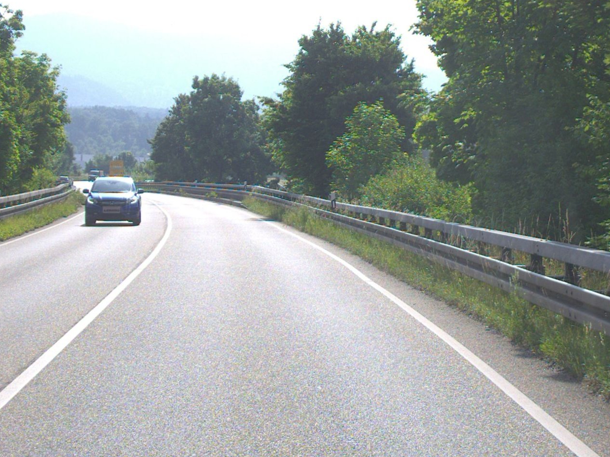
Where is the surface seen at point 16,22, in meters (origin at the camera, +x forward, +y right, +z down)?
(61.72, -10.85, -7.68)

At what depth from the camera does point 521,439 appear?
34.2ft

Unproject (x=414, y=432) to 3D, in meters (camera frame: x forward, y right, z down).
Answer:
(10.61, 0.71, 1.30)

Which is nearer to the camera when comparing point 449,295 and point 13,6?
point 449,295

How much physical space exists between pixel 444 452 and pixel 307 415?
5.73ft

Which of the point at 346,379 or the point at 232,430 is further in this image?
the point at 346,379

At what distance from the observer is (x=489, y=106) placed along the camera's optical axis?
3072 centimetres

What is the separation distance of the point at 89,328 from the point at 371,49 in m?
51.2

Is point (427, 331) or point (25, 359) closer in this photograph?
point (25, 359)

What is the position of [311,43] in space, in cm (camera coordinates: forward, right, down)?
(6897, 25, -774)

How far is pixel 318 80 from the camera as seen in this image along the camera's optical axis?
224 ft

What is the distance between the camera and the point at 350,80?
66713 millimetres

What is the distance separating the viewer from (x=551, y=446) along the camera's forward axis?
33.3ft

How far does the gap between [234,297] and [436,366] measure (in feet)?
28.0

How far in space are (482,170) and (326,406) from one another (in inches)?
935

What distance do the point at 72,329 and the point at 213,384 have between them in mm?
4998

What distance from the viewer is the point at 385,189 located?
47.8 metres

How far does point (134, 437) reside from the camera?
10.5 metres

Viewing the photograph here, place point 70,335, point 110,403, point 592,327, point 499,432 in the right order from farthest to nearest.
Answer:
point 70,335 → point 592,327 → point 110,403 → point 499,432

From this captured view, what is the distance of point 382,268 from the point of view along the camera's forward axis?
29.8 meters

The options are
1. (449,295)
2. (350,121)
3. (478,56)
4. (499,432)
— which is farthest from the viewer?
(350,121)

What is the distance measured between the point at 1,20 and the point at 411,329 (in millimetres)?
35726

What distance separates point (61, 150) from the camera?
7374 centimetres
